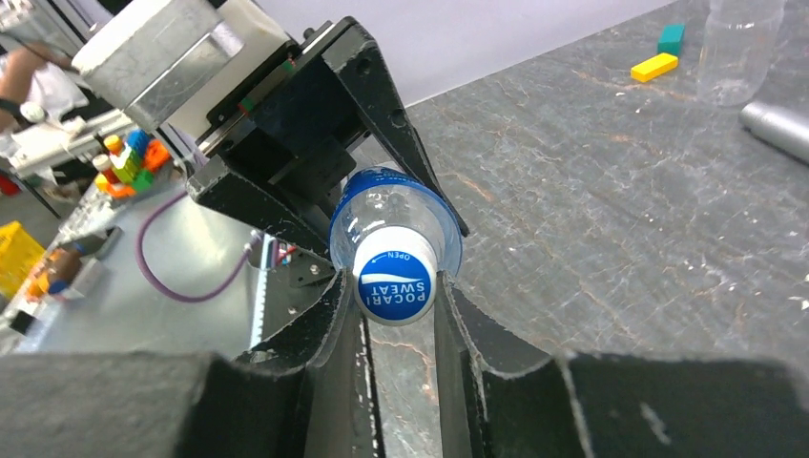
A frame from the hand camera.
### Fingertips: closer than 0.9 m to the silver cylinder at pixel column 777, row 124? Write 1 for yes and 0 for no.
1

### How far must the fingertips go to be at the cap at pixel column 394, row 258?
Approx. 1.5 cm.

